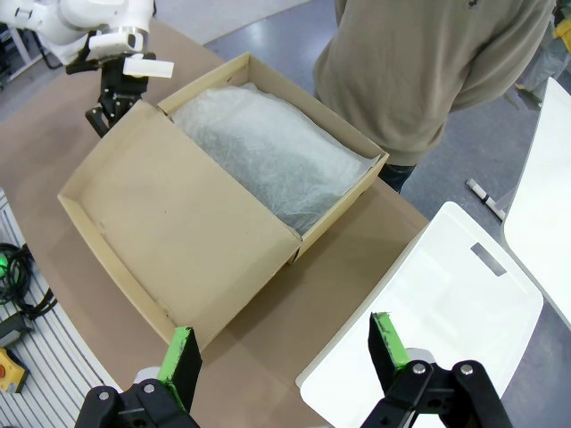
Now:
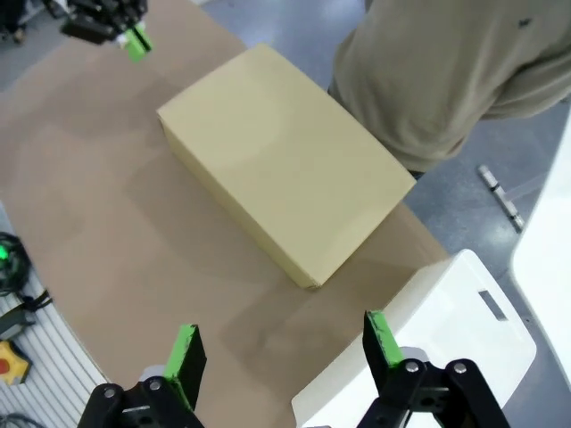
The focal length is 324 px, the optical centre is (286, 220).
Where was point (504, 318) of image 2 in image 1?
[503, 272]
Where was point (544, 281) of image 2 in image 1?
[540, 251]
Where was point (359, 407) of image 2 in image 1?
[367, 385]
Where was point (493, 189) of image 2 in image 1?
[484, 201]
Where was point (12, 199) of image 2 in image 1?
[18, 203]
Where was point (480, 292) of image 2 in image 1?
[472, 248]
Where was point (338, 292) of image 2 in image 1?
[332, 267]
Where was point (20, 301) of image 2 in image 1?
[19, 309]
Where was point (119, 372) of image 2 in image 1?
[116, 360]
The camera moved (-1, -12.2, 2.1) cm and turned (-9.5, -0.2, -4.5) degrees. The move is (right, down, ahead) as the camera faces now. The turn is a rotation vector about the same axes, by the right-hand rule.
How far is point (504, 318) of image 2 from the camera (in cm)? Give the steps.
Match in image 1: (503, 272)
Lens distortion: too large to triangulate
Estimated depth ~ 42.6 cm
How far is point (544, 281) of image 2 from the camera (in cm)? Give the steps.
Match in image 1: (540, 251)
Lens distortion: too large to triangulate
Estimated depth ~ 58.2 cm
